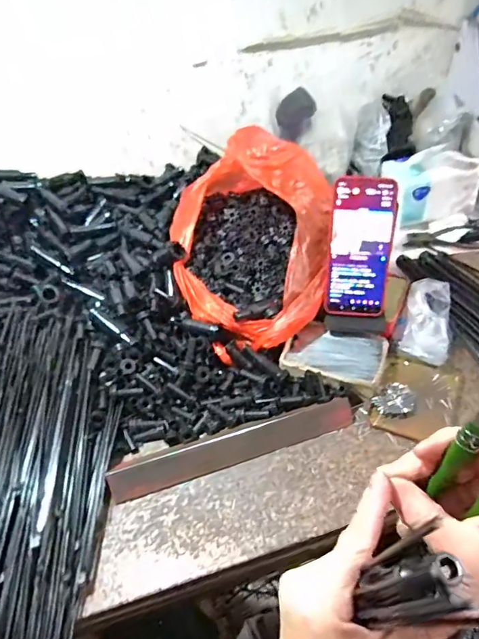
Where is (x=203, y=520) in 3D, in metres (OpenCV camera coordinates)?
(-0.038, 0.218, 0.447)

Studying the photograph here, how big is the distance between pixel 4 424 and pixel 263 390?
0.300 m

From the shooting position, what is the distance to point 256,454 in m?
0.516

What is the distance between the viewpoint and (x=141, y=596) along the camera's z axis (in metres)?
0.404

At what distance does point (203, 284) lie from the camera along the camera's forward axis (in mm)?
584

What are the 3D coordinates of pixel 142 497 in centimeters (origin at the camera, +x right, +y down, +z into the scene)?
(-10.7, 20.2, 47.5)

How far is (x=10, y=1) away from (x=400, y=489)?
30.33 inches

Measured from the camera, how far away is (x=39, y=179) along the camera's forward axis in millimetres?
781

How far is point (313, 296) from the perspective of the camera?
0.553 m

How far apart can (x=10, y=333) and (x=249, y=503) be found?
40.4 cm

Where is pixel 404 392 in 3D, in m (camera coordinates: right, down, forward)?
(0.212, 0.096, 0.523)

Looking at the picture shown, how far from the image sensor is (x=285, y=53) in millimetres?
759

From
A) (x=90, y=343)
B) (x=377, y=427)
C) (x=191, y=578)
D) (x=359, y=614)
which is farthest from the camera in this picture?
(x=90, y=343)

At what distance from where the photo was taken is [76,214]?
760 millimetres

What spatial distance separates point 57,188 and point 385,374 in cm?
60.0

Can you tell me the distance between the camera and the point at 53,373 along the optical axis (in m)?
0.546

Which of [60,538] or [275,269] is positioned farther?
[275,269]

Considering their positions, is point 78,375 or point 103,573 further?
point 78,375

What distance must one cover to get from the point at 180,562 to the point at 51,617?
0.120 meters

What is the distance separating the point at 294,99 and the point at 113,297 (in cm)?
39.8

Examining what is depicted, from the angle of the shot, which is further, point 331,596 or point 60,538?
point 60,538

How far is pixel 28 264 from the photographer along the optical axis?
72.9 cm

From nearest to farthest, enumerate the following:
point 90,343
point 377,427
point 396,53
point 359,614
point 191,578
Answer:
point 359,614, point 191,578, point 377,427, point 90,343, point 396,53
